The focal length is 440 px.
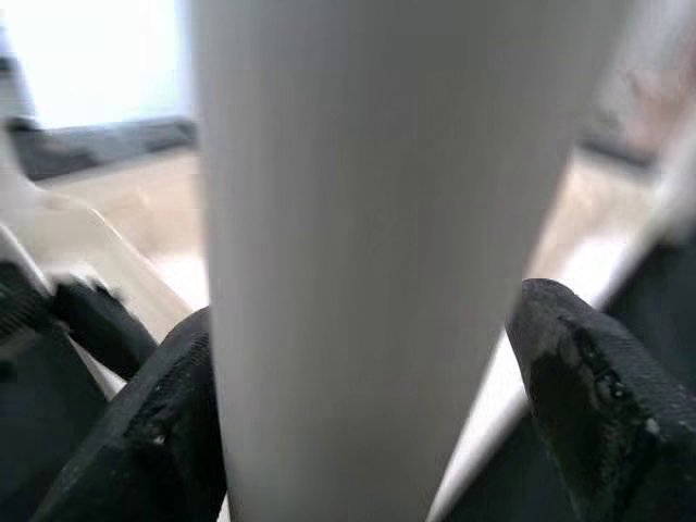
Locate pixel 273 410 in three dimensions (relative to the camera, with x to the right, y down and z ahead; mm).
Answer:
(-9, 20, 56)

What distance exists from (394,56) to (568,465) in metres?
0.064

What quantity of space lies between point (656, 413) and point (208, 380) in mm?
61

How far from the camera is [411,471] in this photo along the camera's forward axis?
0.204ft

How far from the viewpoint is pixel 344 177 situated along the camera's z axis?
0.151ft

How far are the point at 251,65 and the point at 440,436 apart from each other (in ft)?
0.174

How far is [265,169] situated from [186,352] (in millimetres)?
36

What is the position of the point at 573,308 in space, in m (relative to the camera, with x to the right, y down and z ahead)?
(0.040, 0.009, 0.077)

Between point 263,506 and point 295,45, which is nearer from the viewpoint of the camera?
point 295,45

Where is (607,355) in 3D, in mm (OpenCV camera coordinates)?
(38, 15, 65)

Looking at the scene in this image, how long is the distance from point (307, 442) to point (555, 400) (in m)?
0.042

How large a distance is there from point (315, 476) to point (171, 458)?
20 millimetres

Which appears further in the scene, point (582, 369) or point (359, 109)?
point (582, 369)

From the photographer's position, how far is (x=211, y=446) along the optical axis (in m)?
0.066

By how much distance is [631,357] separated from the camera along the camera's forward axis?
0.064 m

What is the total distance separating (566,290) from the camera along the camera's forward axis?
0.084 m

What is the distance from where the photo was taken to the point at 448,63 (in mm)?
42

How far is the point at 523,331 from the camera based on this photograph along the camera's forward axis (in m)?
0.083

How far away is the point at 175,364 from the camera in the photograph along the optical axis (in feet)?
0.219

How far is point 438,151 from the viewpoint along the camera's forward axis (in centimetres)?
4.5

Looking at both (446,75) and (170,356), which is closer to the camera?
(446,75)
